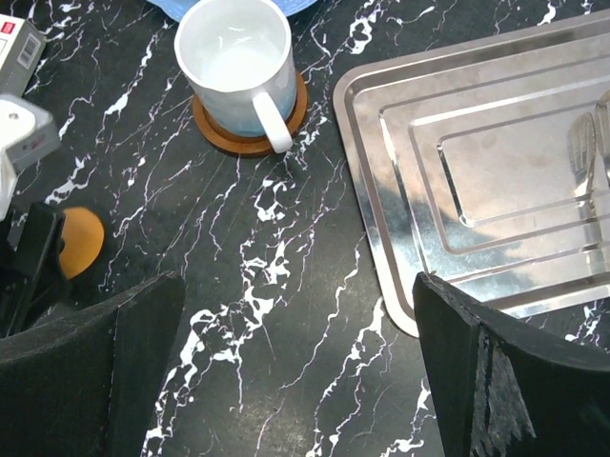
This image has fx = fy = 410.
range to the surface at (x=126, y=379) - 4.2 inches
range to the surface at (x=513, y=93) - 15.2 inches
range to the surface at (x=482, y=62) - 15.6 inches
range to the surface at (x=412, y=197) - 14.6 inches
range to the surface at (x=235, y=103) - 12.5 inches
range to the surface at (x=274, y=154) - 15.4 inches
